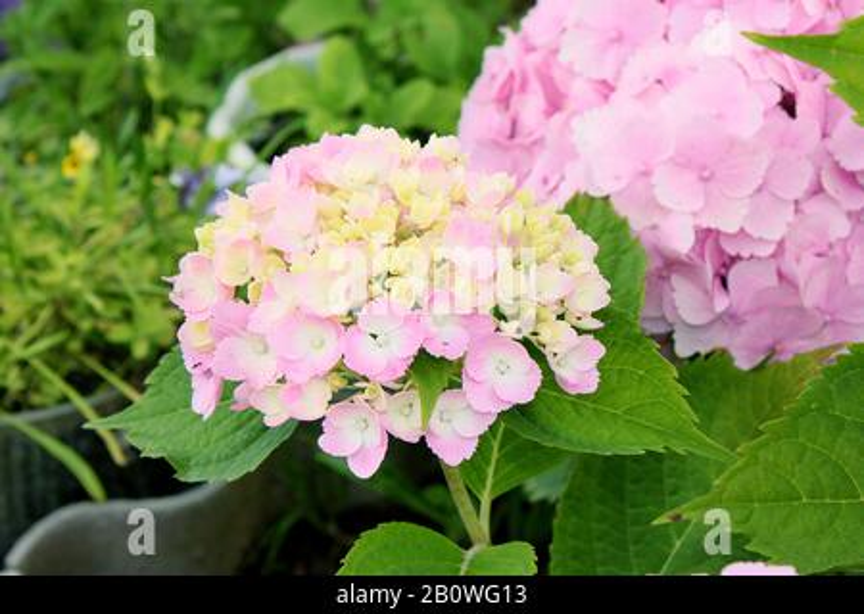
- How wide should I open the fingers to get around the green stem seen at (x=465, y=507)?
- About 0.5 centimeters.
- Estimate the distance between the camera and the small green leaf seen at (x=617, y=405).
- About 69.6 centimeters.
